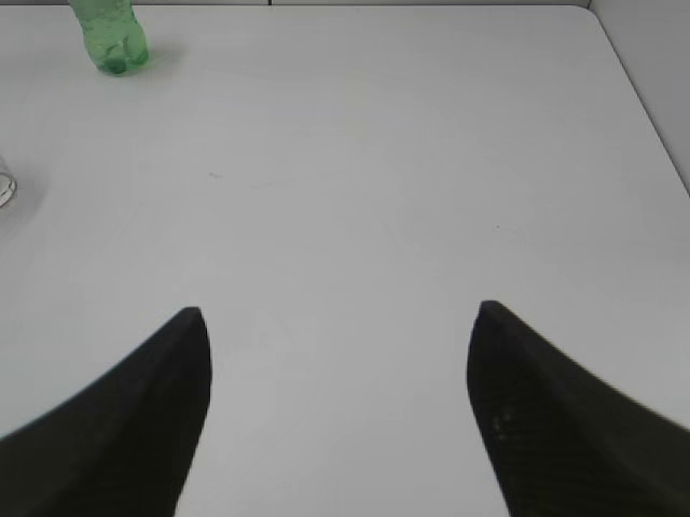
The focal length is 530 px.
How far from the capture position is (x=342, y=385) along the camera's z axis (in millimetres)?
350

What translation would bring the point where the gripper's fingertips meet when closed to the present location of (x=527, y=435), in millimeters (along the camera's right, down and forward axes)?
(32, 9, -28)

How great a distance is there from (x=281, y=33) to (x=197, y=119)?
0.521 ft

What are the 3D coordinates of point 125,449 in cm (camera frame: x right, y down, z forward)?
(-3.1, 3.0, 7.5)

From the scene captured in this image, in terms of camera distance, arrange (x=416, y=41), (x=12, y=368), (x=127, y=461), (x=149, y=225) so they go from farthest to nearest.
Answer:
(x=416, y=41) → (x=149, y=225) → (x=12, y=368) → (x=127, y=461)

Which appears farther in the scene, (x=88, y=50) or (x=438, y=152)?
(x=88, y=50)

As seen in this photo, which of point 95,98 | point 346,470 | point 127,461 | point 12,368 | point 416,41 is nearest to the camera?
point 127,461

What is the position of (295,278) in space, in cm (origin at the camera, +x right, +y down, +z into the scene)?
(-3.9, 3.0, 40.0)

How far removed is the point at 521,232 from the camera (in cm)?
42.5

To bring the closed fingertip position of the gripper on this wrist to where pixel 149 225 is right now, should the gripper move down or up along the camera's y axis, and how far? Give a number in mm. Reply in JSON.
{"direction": "up", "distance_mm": 36}

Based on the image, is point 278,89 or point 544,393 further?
point 278,89

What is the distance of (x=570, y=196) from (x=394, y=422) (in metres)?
0.247

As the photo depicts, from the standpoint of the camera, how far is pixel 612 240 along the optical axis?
1.378 ft

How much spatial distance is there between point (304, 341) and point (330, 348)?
0.062 ft

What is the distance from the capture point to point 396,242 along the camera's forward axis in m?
0.419

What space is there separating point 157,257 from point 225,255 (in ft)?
0.171

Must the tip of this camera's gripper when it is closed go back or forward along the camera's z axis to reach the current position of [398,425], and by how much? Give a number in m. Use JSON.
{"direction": "forward", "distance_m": 0.213}

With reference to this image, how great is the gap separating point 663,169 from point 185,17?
521 millimetres

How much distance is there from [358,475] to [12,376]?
23.7cm

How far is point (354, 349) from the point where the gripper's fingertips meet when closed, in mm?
249

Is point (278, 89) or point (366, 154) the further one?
point (278, 89)

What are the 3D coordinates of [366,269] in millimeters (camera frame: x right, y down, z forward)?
(14, 24, 404)

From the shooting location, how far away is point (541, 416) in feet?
0.286

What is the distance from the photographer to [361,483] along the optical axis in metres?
0.314

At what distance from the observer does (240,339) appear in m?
0.370

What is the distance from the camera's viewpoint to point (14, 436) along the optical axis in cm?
7.1

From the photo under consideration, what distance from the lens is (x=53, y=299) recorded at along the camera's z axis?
1.278 feet
